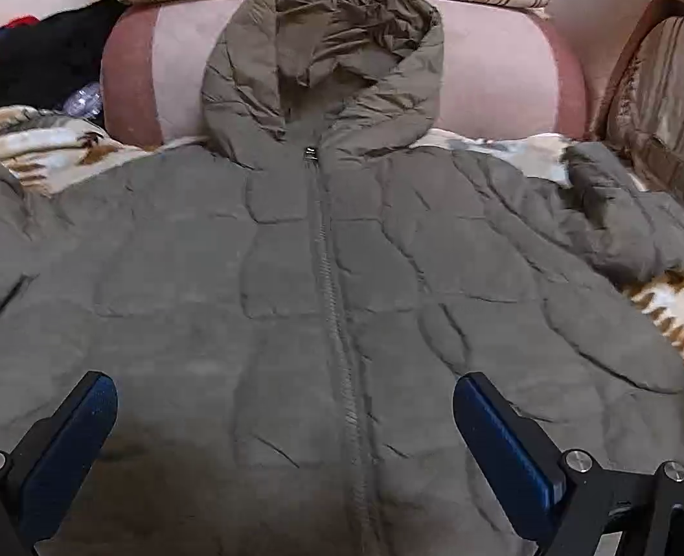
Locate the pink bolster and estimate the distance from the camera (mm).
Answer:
[497,80], 522 mm

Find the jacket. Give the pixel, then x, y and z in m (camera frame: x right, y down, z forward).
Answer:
[322, 293], at (-0.013, 0.010, 0.257)

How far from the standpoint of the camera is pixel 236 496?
0.154 metres

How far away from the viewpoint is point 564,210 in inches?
13.31

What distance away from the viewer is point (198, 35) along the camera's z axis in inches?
17.35

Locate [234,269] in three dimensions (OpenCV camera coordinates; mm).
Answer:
(-73, -6, 264)

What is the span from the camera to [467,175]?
1.282ft

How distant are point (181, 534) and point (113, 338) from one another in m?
0.123

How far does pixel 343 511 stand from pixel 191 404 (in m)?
0.091

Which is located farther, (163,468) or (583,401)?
(583,401)

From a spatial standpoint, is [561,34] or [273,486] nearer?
[273,486]

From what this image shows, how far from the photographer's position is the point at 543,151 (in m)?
0.526

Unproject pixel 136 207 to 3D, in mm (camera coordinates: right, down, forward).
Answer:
(-174, -60, 305)

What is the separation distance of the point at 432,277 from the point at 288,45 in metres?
0.316

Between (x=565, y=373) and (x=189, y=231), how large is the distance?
0.935 feet

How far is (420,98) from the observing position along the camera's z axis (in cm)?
41.5

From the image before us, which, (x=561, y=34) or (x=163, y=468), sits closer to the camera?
(x=163, y=468)

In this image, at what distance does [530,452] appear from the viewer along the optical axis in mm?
76

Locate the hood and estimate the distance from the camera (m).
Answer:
(328, 47), 0.422 m

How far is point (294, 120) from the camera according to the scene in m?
0.454
